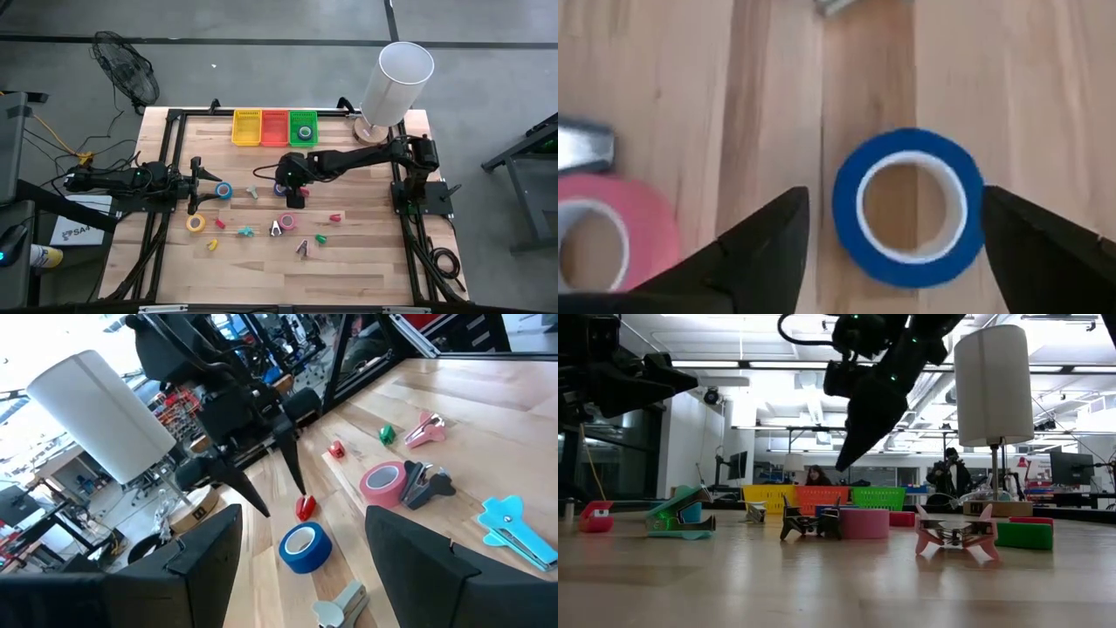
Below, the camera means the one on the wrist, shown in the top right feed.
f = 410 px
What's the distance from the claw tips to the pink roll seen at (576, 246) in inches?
Around 6 inches.
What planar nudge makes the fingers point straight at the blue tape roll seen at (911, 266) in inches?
Right by 0 inches; down by 2 inches.
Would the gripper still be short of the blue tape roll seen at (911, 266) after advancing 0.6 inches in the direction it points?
Yes.
